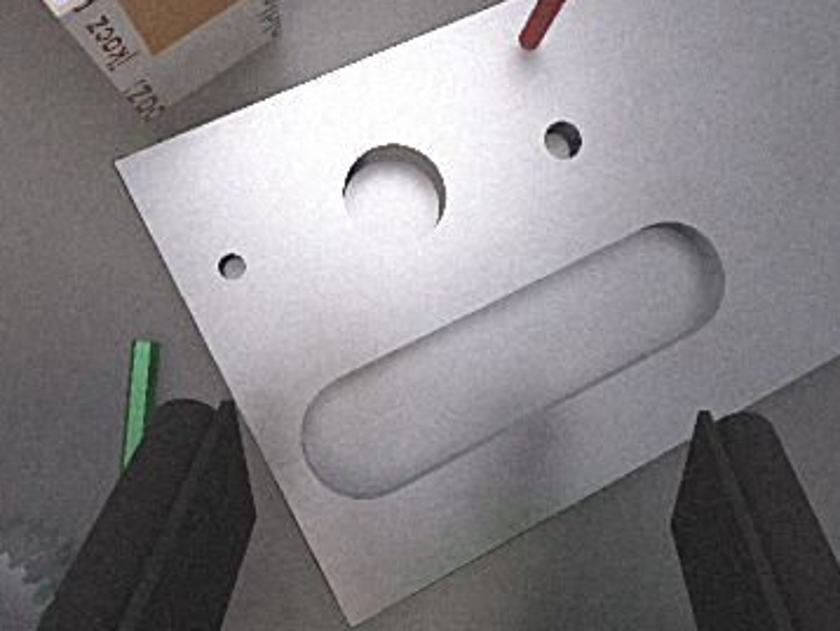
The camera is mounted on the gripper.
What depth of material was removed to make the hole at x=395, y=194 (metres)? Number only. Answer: 0.012
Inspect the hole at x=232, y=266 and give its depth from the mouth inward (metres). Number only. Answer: 0.007
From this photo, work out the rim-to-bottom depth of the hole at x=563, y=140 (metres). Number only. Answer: 0.009
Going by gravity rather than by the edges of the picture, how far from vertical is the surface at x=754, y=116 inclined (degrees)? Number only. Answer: 90
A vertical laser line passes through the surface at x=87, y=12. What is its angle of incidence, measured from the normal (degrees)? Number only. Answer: 89
